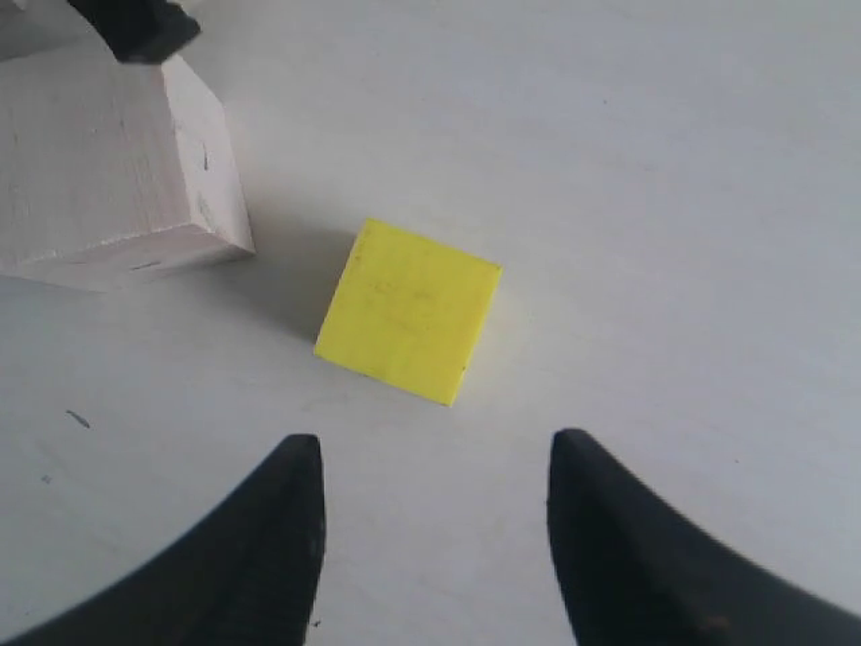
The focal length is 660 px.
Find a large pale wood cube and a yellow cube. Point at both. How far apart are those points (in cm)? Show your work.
Large pale wood cube: pixel (121, 191), depth ≈ 25.1 cm
Yellow cube: pixel (410, 303), depth ≈ 26.3 cm
Gap across the image ≈ 11.6 cm
Depth gap = 26.3 − 25.1 = 1.2 cm
Distance = √(gap across the image² + depth gap²) = √(11.6² + 1.2²) = 11.7 cm
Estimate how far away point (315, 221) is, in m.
0.329
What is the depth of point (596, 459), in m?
0.103
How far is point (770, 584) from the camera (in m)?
0.071
